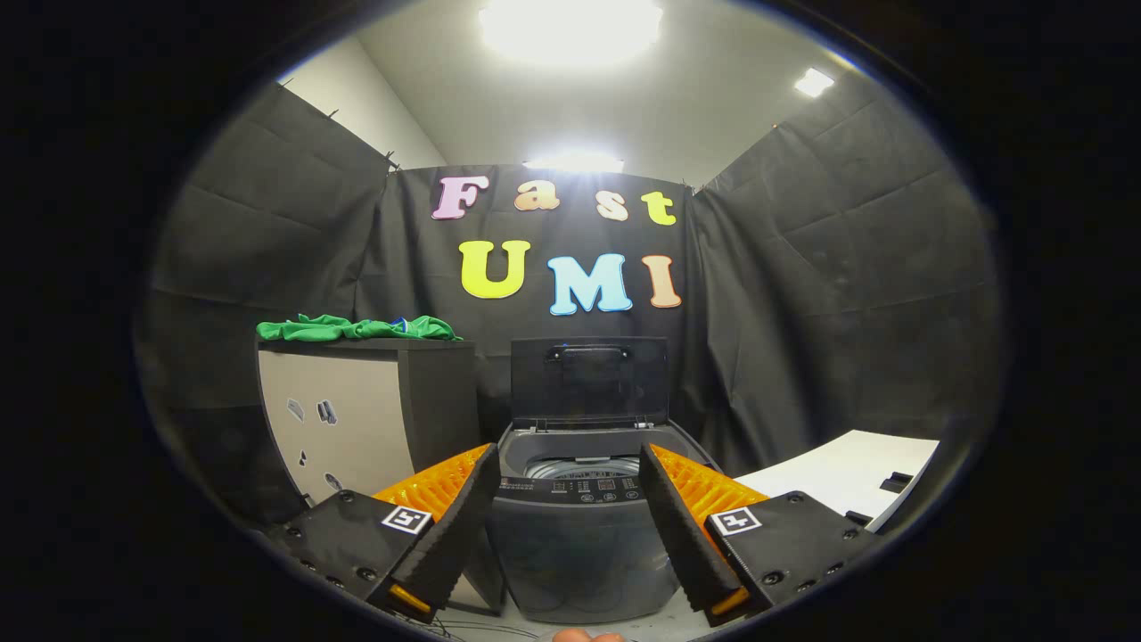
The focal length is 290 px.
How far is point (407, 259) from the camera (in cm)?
109.4
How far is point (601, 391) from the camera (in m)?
0.627
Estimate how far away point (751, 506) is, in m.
0.065
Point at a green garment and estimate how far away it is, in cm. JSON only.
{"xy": [394, 331], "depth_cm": 33.5}
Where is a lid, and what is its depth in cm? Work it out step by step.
Pixel: (588, 380)
Edge pixels: (512, 382), (668, 382)
Apparent size = 668 - 512 = 156 px
True size: about 34.9 cm
Depth = focal length * true size / apparent size = 290 * 34.9 / 156 = 64.9 cm
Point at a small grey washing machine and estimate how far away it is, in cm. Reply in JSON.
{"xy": [576, 542], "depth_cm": 28.2}
